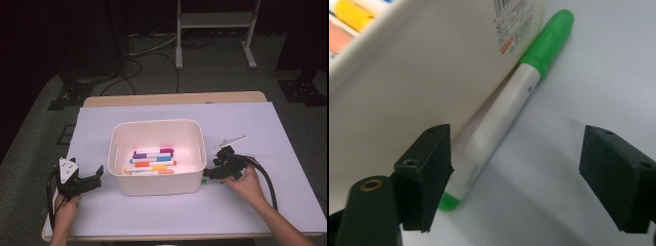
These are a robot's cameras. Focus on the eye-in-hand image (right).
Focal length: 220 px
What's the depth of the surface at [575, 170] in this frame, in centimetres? 11 centimetres
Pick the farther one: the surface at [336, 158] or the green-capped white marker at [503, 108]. the green-capped white marker at [503, 108]
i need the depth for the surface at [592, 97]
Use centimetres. 13 centimetres
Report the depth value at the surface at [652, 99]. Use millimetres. 119 millimetres
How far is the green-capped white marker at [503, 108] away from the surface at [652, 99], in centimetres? 8 centimetres
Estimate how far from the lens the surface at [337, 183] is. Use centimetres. 7 centimetres
